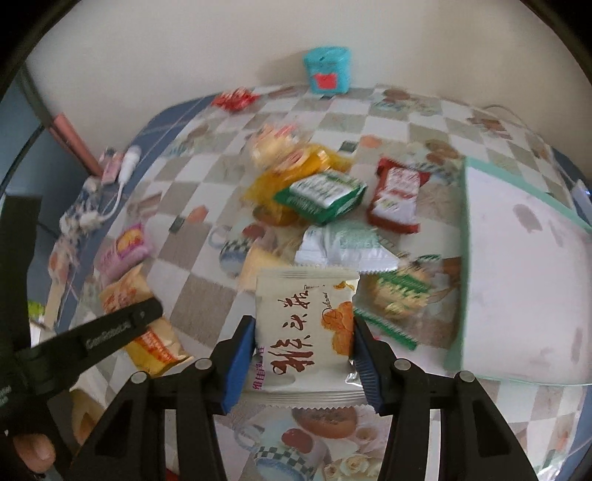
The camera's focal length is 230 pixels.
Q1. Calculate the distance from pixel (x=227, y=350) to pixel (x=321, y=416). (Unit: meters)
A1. 0.117m

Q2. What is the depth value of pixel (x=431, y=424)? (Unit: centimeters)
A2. 12.5cm

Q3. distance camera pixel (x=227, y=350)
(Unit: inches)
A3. 3.3in

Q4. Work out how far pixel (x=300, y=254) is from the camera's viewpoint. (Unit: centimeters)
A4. 17.2cm

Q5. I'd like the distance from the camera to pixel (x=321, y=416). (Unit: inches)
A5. 5.8in

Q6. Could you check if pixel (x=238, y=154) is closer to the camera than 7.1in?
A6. no

